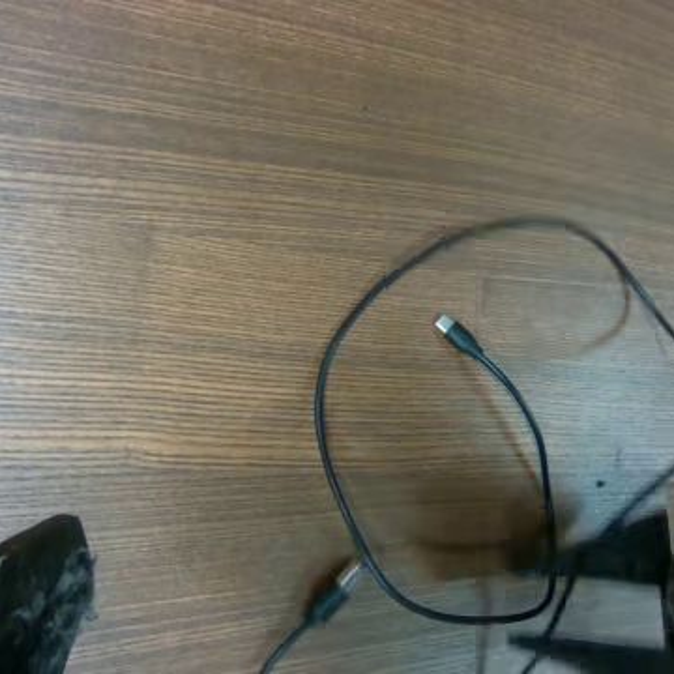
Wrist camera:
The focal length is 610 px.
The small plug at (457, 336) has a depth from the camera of thirty-one centimetres.
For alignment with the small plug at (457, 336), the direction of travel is right.
